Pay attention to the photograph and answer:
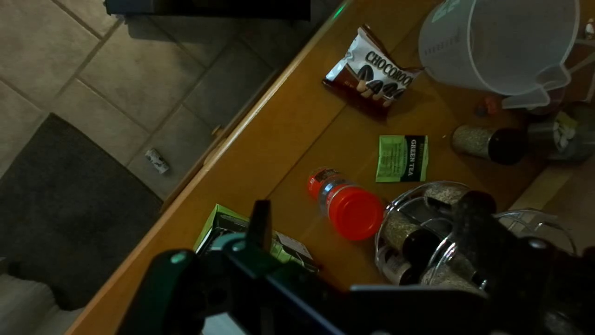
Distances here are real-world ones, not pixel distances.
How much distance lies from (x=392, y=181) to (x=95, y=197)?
1209 mm

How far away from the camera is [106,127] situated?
1.240 m

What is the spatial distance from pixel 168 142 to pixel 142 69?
0.893 ft

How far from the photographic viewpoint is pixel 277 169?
0.451 m

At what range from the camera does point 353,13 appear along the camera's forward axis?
1.394 ft

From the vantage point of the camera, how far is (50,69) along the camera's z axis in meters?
1.177

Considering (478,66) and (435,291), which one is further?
(478,66)

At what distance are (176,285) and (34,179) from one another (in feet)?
4.868

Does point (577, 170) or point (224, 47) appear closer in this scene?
point (577, 170)

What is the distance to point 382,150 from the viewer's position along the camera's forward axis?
0.472 m

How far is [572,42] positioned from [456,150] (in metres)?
0.181

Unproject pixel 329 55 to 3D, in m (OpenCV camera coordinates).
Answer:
(0.037, -0.145, 0.431)

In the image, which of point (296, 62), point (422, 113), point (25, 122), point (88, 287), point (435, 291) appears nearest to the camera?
point (435, 291)

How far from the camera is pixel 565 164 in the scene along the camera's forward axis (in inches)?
20.08

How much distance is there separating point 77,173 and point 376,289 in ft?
4.707

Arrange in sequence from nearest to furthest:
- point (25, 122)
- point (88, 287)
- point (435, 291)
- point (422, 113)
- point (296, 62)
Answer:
point (435, 291)
point (296, 62)
point (422, 113)
point (25, 122)
point (88, 287)

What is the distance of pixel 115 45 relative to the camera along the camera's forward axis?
119.1 cm

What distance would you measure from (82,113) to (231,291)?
53.56 inches

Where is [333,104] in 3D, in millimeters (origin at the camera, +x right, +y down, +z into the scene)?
(43, -86, 446)

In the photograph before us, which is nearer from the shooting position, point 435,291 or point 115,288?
point 435,291

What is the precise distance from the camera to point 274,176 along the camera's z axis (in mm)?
452

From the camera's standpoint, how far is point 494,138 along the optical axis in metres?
0.413

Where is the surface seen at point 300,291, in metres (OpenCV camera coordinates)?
(0.000, 0.031, 0.087)
